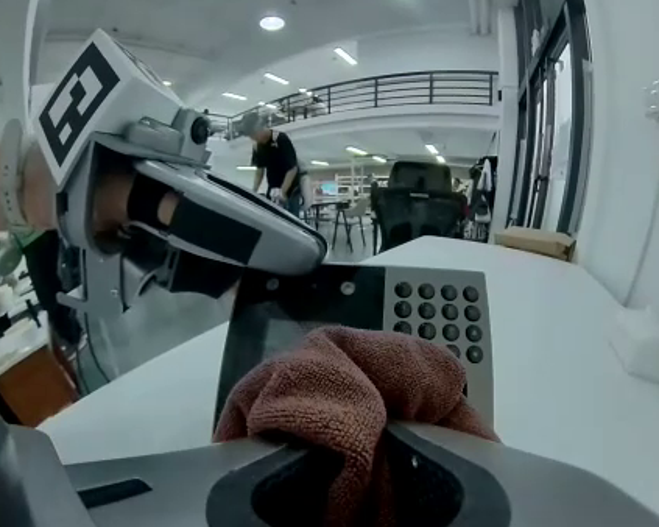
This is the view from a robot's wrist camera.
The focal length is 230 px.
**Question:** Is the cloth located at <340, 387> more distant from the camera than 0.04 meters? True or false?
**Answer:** True

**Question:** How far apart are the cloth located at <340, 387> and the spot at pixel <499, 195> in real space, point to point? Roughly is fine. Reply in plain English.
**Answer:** The Euclidean distance from the cloth located at <340, 387> to the spot at pixel <499, 195> measures 4.6 meters.

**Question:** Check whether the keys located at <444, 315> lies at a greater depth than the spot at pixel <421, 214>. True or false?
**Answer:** False

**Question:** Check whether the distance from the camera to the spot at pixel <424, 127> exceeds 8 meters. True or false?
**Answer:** False

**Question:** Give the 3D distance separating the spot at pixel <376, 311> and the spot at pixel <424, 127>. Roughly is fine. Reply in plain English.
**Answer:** The distance of the spot at pixel <376, 311> from the spot at pixel <424, 127> is about 5.5 meters.

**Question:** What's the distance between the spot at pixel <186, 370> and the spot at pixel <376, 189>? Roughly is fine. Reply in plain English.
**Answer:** The direct distance between the spot at pixel <186, 370> and the spot at pixel <376, 189> works out to 1.2 meters.

